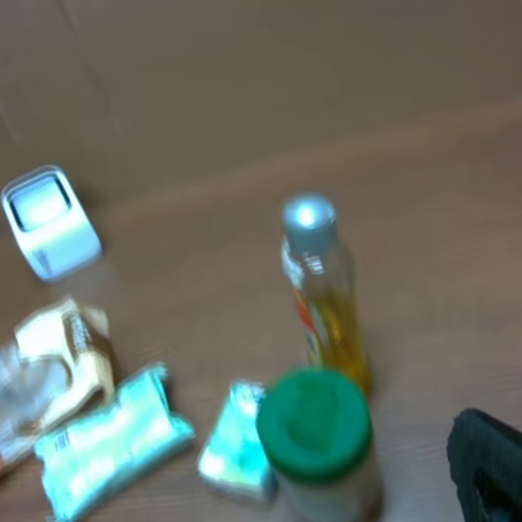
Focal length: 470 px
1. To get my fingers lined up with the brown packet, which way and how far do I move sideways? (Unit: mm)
My estimate is 172 mm to the left.
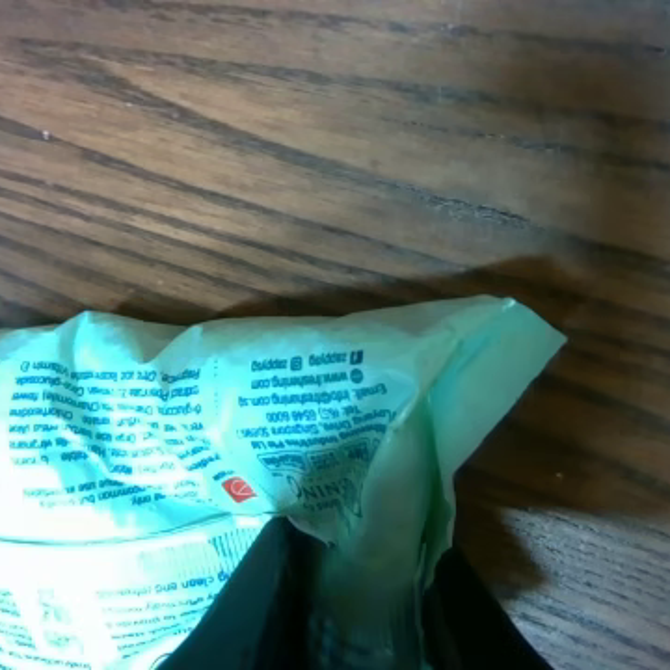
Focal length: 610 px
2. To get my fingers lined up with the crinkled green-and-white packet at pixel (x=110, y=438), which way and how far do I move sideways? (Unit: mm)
My estimate is 43 mm to the left.
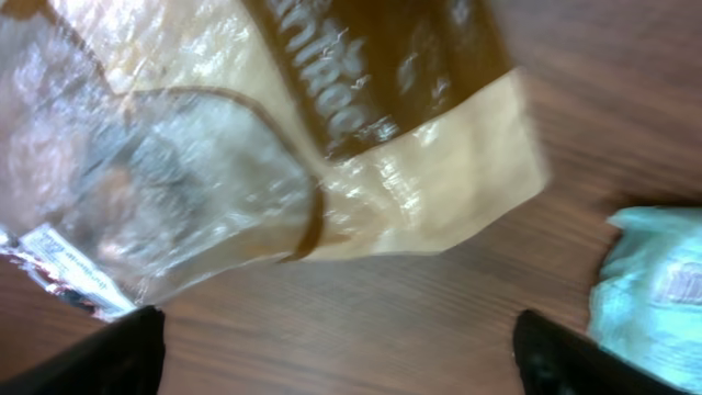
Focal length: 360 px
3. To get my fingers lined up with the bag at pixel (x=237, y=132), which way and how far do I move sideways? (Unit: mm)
My estimate is 38 mm to the left.
